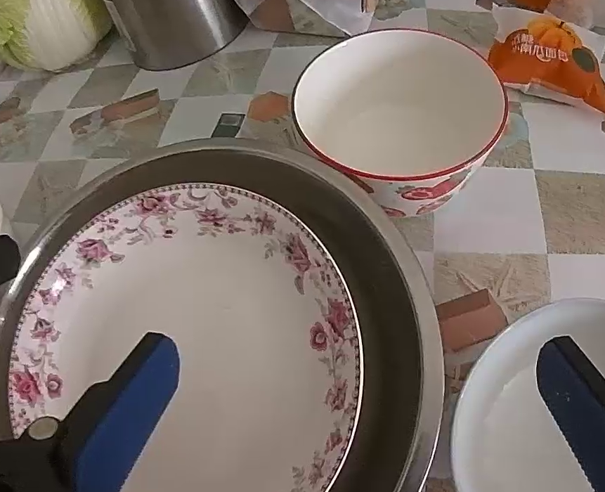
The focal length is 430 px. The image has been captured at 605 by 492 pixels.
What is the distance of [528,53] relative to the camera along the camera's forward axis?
0.804 feet

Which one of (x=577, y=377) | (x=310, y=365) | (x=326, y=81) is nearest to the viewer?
(x=577, y=377)

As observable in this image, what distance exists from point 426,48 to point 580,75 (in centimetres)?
11.6

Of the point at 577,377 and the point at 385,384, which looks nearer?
the point at 577,377

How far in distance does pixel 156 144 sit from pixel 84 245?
0.122 m

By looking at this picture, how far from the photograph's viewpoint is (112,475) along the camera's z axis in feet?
0.251

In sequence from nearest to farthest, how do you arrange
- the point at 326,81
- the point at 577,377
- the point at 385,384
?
the point at 577,377
the point at 385,384
the point at 326,81

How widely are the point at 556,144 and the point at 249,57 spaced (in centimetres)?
25.5

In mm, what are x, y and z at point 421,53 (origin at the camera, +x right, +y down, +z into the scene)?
(71, -117, 237)

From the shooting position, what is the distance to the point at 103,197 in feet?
0.735

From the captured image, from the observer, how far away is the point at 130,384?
0.090m

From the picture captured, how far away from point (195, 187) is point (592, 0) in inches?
14.29

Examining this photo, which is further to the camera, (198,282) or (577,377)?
(198,282)

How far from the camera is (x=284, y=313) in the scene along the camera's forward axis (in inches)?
7.73

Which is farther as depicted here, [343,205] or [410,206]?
[410,206]

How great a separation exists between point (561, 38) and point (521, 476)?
28.1cm

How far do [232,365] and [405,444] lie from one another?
93mm

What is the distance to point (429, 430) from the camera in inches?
5.30

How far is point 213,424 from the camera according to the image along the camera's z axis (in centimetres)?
18.7

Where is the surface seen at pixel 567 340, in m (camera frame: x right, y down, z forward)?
(0.065, 0.025, 0.091)

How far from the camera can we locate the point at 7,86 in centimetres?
41.4

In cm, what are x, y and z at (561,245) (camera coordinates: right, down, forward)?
(14.9, 0.2, 21.8)

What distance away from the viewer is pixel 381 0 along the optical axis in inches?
13.99
